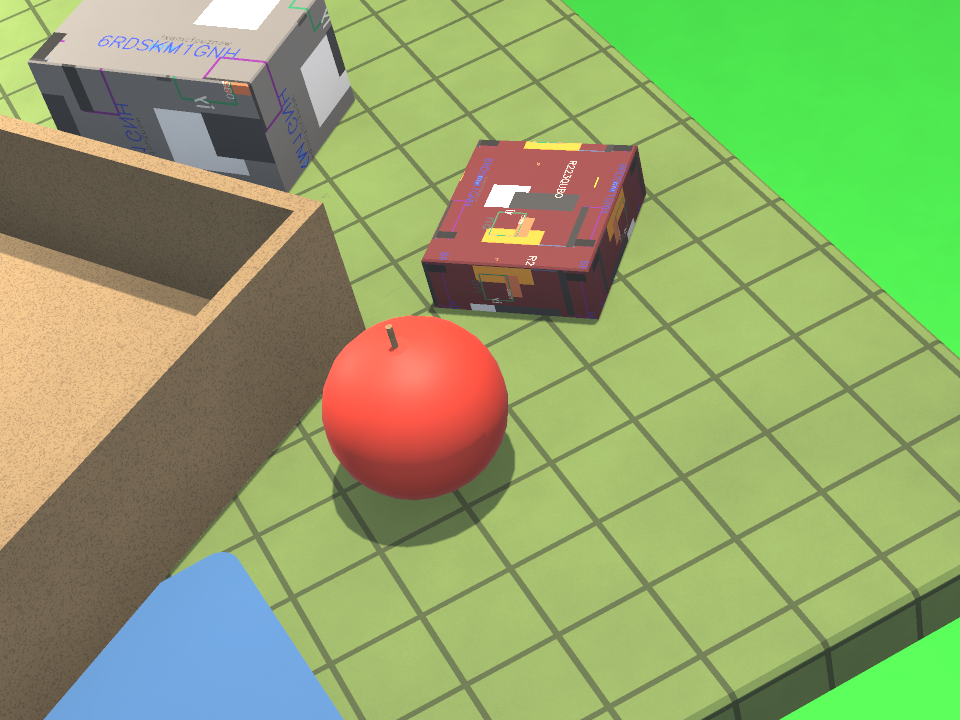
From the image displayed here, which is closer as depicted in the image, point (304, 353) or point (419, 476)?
point (419, 476)

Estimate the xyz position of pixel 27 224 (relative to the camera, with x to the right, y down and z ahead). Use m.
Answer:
(-0.209, -0.062, 0.873)

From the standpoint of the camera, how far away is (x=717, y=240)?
0.796 m

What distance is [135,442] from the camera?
2.250ft

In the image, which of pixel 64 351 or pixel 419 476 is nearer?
pixel 419 476

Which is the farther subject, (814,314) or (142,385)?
(814,314)

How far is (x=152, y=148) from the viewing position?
0.895 m

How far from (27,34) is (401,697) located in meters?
0.520

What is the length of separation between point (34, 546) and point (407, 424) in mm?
137

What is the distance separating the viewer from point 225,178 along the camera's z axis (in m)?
0.766

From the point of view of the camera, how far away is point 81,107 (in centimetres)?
89.5

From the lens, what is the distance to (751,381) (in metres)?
0.734

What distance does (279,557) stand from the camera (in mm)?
719

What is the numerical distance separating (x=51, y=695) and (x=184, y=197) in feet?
0.703

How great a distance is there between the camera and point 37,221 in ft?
2.841

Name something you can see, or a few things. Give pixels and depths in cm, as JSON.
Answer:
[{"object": "box", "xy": [200, 82], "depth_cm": 84.7}]

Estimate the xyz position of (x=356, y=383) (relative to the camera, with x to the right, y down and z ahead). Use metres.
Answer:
(-0.045, 0.009, 0.689)

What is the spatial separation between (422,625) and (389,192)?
25.2 cm
